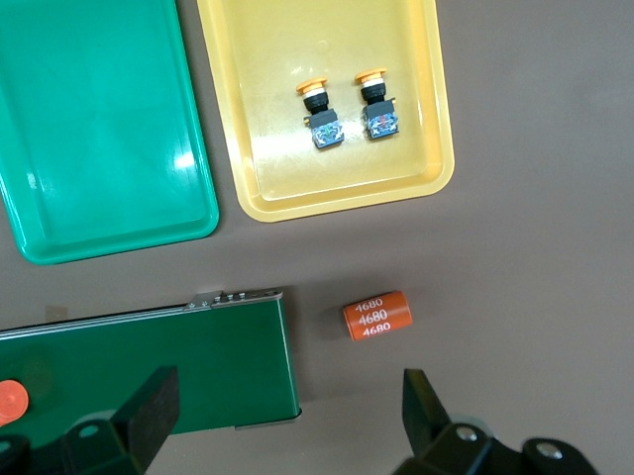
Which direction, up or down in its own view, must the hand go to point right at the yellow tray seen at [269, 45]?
Shift up, then it points at the yellow tray seen at [269, 45].
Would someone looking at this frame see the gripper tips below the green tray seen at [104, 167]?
Yes.
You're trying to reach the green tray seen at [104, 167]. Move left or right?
Easy: left.
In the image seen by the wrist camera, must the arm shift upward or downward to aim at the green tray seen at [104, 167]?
Go up to aim at the green tray seen at [104, 167].
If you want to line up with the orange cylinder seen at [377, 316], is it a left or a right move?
It's right for the orange cylinder seen at [377, 316].
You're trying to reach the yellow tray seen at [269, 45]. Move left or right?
It's left for the yellow tray seen at [269, 45].
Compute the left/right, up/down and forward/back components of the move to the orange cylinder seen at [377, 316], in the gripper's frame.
Measured from the fingertips in the gripper's own frame, the orange cylinder seen at [377, 316] lies 8.6 cm to the right, 7.2 cm down and 30.4 cm forward.
